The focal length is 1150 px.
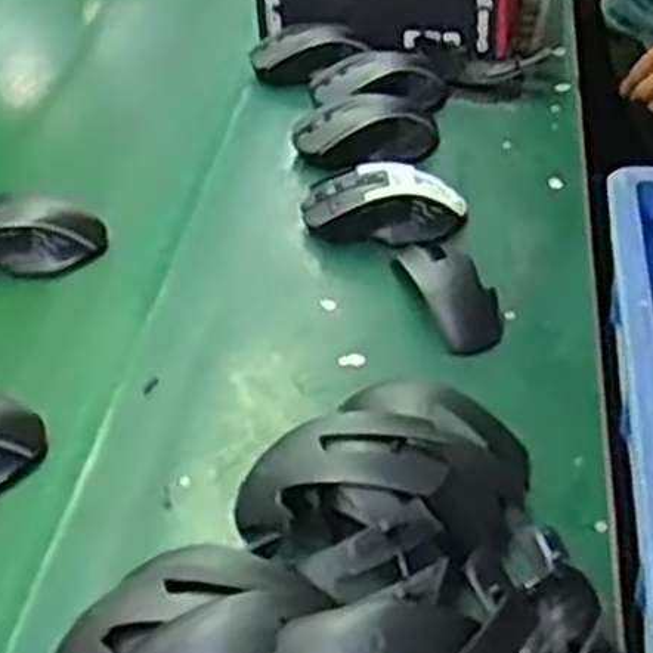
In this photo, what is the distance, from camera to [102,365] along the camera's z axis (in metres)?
0.74

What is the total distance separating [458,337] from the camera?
2.403ft

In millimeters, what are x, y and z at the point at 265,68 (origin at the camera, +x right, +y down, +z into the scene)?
(-54, -231, 1029)

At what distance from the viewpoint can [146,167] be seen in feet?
3.09

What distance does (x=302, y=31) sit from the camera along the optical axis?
1.03 m

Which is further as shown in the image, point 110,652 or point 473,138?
point 473,138

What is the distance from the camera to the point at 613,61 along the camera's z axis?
4.440ft

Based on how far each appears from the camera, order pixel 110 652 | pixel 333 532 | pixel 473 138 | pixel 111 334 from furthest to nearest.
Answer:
pixel 473 138
pixel 111 334
pixel 333 532
pixel 110 652

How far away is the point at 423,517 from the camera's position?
1.803 ft

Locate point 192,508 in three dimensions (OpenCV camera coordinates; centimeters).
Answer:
(-7.3, 10.0, 63.5)

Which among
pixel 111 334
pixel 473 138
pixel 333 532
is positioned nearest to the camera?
pixel 333 532

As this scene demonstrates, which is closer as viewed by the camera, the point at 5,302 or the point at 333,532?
the point at 333,532

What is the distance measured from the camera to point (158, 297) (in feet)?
2.60

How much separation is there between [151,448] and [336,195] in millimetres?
252

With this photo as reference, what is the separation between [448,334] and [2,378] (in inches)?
11.37

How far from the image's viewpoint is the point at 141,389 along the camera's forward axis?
0.71 m

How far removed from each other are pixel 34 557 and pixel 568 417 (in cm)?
31.3

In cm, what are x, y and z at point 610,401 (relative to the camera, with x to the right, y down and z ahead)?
(17.3, 4.5, 68.6)

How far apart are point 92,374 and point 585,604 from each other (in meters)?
0.35

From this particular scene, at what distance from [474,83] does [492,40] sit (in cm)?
5.2

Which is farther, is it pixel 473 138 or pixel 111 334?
pixel 473 138

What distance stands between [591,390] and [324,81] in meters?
0.42

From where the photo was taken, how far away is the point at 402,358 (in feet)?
2.38
